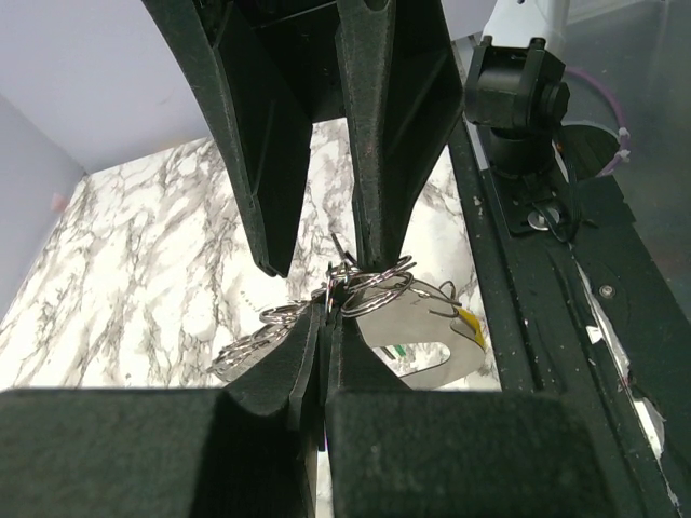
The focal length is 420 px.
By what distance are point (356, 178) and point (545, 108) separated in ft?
1.05

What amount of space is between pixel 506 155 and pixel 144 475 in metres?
0.48

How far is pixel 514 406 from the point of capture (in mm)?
33

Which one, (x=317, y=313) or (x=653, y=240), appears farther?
(x=653, y=240)

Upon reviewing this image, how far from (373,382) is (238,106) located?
0.340 ft

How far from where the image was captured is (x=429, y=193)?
0.52 meters

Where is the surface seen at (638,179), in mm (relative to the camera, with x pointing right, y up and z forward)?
(297, 87, 429)

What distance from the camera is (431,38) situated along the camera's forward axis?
0.14 m

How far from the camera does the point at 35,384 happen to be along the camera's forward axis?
54.8 cm

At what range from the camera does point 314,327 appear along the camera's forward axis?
4.74 inches

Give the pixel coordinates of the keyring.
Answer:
(373, 289)

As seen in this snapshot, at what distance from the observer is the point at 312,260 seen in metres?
0.51

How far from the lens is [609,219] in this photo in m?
0.41

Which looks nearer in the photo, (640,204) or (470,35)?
(640,204)

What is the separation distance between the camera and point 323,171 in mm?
606

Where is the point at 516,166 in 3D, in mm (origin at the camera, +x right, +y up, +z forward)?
(182, 106, 458)

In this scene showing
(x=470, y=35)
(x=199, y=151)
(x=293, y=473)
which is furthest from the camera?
(x=199, y=151)

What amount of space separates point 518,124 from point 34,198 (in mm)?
816
